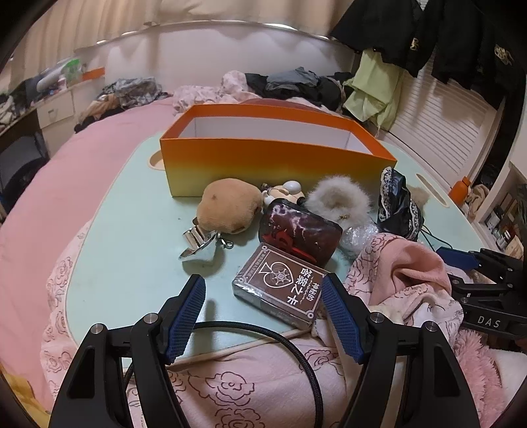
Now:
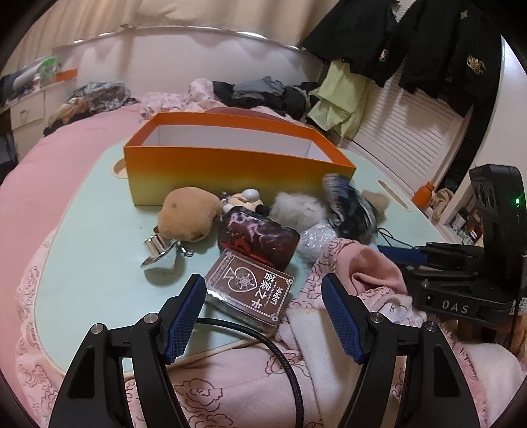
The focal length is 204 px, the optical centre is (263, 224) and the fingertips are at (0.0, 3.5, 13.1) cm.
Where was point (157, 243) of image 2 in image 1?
[196, 235]
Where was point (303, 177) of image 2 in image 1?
[343, 169]
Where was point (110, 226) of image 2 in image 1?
[147, 217]
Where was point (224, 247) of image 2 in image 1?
[264, 240]
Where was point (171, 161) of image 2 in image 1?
[209, 152]
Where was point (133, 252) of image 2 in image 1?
[171, 244]
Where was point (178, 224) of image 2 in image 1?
[218, 215]
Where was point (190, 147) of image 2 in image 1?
[230, 138]
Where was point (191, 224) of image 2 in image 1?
[231, 216]
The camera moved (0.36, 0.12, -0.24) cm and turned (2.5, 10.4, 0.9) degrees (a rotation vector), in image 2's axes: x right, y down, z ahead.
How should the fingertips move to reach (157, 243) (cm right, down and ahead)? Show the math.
In image 1: (196, 235)
Lens distortion: too large to triangulate
Depth ≈ 13.6 cm
Right of the camera ≈ -7.9 cm
Down from the camera ≈ 1.4 cm
From the fingertips = (right, down, depth) − fingertips = (-7.9, 1.4, 13.6) − (0.0, 3.5, 13.1) = (-7.9, -2.1, 0.5) cm
Between the fingers? no
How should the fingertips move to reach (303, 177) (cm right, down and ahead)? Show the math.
In image 1: (343, 169)
Lens distortion: small
Without the rotation = (343, 169) rotated by (-2.5, -10.4, -0.9) degrees = (301, 180)
Parallax in y = 180 − 177 = 3 px, too small to triangulate
Depth ≈ 19.9 cm
Right of the camera ≈ 4.1 cm
Down from the camera ≈ -4.7 cm
From the fingertips = (right, down, depth) − fingertips = (4.1, -4.7, 19.9) − (0.0, 3.5, 13.1) = (4.1, -8.2, 6.8) cm
Between the fingers? no
